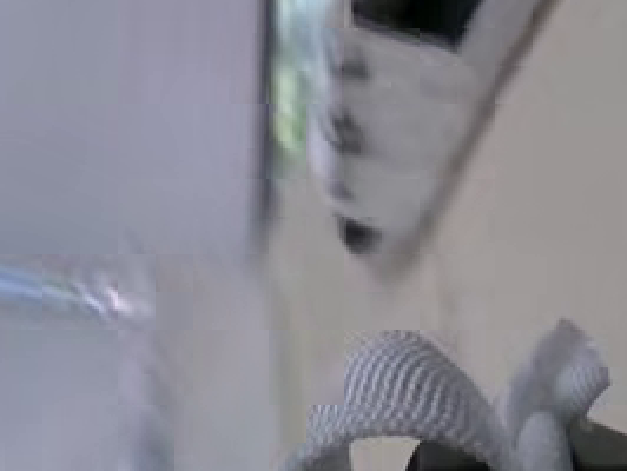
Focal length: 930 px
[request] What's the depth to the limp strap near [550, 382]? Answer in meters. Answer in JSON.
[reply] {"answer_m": 0.084}
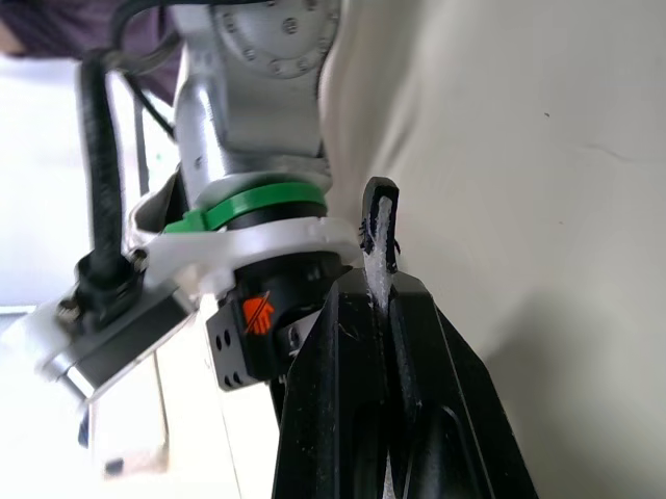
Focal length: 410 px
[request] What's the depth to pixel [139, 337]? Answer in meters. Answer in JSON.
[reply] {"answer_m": 0.116}
